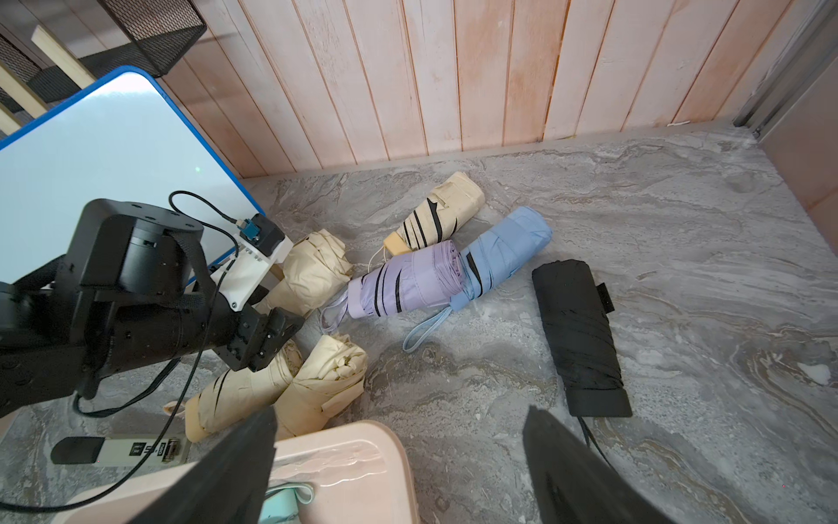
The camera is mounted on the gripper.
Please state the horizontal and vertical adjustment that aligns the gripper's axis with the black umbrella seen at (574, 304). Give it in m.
Move the gripper 0.187 m right and 0.097 m down.

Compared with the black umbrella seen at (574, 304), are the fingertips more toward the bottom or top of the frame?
The fingertips are nearer the bottom of the frame than the black umbrella seen at (574, 304).

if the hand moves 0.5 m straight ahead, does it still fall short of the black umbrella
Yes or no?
no

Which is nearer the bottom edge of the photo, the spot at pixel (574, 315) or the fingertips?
The fingertips are nearer the bottom of the photo than the spot at pixel (574, 315).

